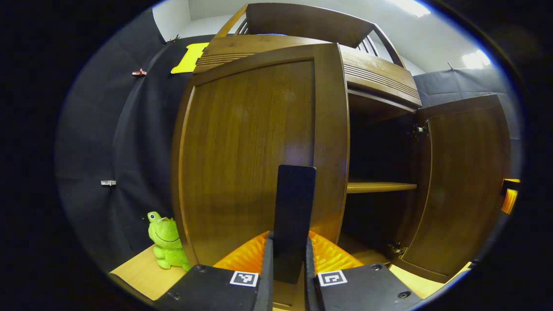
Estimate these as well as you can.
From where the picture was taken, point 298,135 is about 0.168 meters away.
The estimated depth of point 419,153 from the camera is 0.269 meters.
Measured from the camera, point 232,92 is 0.214 meters away.
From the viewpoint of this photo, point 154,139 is 0.630 meters away.
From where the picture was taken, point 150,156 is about 0.622 meters away.
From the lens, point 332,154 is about 0.149 meters away.
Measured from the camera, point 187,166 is 0.236 meters away.
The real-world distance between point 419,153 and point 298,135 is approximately 0.346 meters.
